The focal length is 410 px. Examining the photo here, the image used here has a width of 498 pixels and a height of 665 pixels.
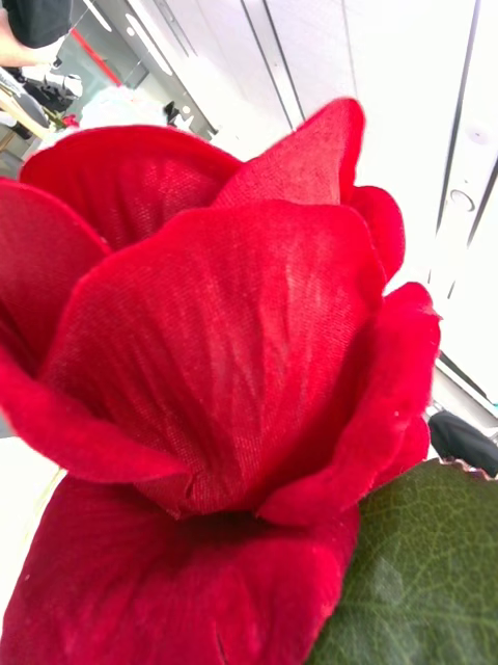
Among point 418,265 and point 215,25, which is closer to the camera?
point 215,25

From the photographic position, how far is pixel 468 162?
2.871 metres

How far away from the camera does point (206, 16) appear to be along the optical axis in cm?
393.1

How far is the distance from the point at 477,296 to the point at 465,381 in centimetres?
111.4

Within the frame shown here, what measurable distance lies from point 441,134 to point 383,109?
0.521 metres

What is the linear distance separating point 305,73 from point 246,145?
2.342 meters

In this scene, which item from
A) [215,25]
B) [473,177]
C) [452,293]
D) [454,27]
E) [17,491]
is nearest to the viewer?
[17,491]

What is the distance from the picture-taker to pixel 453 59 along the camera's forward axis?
2.296m

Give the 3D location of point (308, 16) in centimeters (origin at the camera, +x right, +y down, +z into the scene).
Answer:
(44.7, -228.8, 290.6)

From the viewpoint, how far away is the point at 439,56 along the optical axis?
235.3 cm

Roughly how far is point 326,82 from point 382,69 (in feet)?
2.379

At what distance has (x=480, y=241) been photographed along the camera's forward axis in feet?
11.605

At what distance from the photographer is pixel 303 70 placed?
3.484m

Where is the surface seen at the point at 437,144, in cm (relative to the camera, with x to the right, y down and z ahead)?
(140.3, -138.3, 296.9)

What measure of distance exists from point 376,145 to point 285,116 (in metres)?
1.313

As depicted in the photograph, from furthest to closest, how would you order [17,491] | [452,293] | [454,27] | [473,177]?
1. [452,293]
2. [473,177]
3. [454,27]
4. [17,491]

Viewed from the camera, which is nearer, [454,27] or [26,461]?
[26,461]

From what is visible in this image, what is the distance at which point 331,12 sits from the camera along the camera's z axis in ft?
8.915

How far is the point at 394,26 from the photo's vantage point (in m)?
2.421

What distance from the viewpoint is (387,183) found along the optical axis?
3.945 m

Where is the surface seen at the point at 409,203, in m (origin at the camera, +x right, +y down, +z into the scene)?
(1.576, -1.257, 3.926)

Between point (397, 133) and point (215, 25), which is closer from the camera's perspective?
point (397, 133)

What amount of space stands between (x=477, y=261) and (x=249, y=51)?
9.720ft
